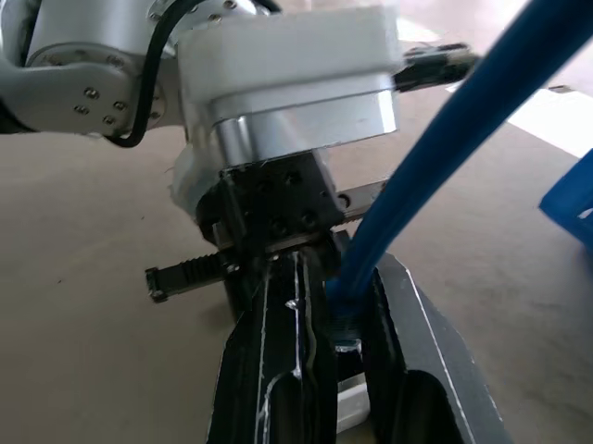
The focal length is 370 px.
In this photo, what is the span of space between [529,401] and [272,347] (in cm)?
11.3

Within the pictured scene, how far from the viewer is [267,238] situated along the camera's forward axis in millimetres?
123

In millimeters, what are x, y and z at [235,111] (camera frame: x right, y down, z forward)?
(-13, -26, 86)

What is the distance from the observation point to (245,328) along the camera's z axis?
0.066 metres

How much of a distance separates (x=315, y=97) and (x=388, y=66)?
21mm

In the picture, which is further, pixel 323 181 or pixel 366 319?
pixel 323 181

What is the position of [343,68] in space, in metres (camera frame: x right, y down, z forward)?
(0.013, -0.037, 0.088)

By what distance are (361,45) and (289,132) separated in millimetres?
28

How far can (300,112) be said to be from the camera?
8.8 cm

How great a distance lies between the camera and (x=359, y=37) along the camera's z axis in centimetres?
8.7

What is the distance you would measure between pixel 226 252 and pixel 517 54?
0.111 m

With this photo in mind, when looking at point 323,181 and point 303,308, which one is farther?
point 323,181

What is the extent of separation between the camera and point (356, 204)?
138 mm

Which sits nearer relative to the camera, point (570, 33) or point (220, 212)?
point (570, 33)

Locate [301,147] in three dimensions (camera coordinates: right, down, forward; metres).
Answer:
(0.002, -0.018, 0.090)

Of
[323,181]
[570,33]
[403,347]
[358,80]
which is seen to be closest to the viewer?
[570,33]

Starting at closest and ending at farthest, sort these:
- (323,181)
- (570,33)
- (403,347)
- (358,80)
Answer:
(570,33) < (403,347) < (358,80) < (323,181)

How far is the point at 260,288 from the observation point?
2.87 inches

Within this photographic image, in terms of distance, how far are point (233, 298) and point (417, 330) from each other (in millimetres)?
86

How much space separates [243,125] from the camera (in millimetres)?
87

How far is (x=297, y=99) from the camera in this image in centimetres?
8.8

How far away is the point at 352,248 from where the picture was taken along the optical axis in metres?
0.069

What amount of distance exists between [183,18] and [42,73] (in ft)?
0.196
